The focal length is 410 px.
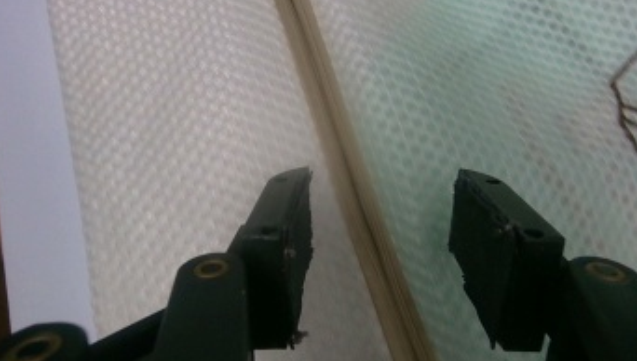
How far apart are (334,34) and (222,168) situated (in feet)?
0.199

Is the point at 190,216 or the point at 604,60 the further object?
the point at 604,60

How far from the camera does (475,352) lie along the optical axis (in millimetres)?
93

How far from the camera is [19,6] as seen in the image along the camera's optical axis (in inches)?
6.21

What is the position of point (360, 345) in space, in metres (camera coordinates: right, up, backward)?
(0.010, -0.040, -0.097)

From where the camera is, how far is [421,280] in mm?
98

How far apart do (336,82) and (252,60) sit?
0.096 feet

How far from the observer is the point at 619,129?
0.134 meters

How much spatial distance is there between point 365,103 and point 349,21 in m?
0.032

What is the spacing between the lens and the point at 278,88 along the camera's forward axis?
125 millimetres

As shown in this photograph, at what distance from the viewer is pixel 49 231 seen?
0.454 ft

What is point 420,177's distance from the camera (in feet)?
0.350

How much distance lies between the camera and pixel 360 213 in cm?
10.7

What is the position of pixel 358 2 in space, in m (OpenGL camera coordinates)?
(0.014, 0.063, -0.144)

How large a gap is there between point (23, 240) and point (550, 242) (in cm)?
15.3

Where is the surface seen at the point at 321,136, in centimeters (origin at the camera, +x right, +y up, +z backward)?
(0.1, 1.3, -11.9)

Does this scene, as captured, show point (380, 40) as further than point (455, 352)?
Yes

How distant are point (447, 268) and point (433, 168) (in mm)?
27

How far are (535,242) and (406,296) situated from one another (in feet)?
0.129

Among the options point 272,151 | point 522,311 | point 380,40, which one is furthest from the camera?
point 380,40

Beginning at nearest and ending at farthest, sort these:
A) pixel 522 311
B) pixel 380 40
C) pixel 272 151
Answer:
pixel 522 311, pixel 272 151, pixel 380 40

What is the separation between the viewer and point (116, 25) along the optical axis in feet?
0.471
